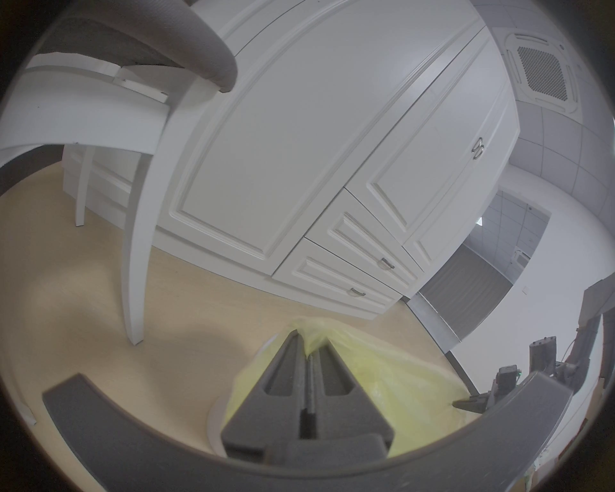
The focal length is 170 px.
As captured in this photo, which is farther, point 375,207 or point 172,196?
point 375,207

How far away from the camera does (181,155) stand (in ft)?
0.941

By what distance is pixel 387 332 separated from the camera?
3.227ft

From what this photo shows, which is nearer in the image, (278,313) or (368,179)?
(368,179)

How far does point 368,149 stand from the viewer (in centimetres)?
39.0

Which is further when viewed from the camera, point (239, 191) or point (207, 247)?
point (207, 247)

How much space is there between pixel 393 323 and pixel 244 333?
125.7 centimetres

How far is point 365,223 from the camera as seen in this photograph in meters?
0.522

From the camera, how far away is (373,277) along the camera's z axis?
2.292ft

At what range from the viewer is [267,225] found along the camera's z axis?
44.2cm

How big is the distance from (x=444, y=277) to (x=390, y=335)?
20.999 feet

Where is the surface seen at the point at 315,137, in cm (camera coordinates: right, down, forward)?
(1.9, -25.5, 34.7)

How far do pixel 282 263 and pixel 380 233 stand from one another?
0.358 meters

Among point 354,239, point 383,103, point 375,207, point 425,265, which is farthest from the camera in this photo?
point 425,265

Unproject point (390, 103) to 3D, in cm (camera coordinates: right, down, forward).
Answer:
(22.1, -37.9, 32.8)

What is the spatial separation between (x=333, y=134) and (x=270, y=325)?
56.3cm

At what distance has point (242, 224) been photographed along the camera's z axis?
1.384 ft

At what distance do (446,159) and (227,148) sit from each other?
720 mm

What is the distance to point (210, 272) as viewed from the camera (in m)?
0.480

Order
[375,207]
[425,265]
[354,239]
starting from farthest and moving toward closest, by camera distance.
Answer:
[425,265] → [354,239] → [375,207]

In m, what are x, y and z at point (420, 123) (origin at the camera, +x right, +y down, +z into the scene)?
(0.343, -0.372, 0.372)

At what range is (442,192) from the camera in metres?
0.545

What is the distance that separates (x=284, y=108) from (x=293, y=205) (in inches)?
9.26
